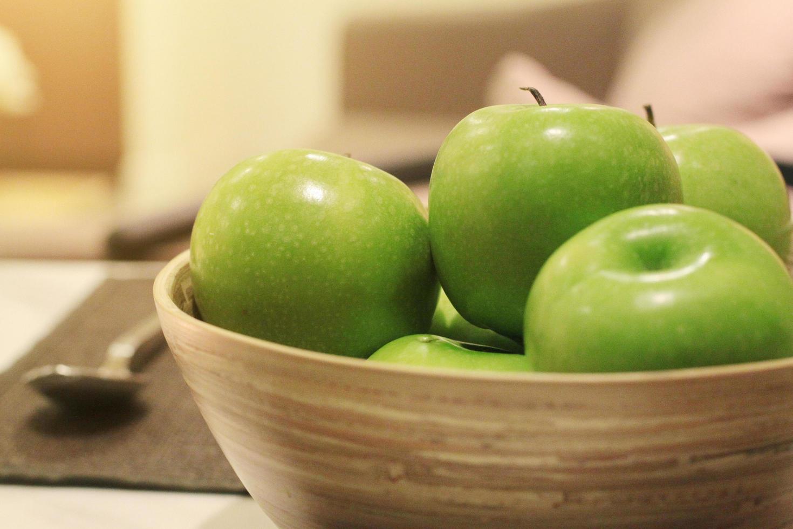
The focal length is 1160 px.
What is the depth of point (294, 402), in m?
0.334
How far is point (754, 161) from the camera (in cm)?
46.6
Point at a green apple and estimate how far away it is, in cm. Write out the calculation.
Location: (534, 195)
Opposite edges: (438, 266), (638, 116)
Apparent span = √((638 − 438)² + (266 − 116)²) = 250 px
Actual span ≈ 8.6 cm
Depth = focal length × actual span ÷ apparent span = 1160 × 8.6 ÷ 250 = 39.9 cm
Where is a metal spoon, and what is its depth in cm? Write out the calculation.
Location: (106, 374)
Opposite edges: (46, 395), (163, 339)
Apparent span = √((163 − 46)² + (395 − 339)²) = 130 px
Actual span ≈ 5.9 cm
Depth = focal length × actual span ÷ apparent span = 1160 × 5.9 ÷ 130 = 52.6 cm
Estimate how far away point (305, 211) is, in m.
0.414
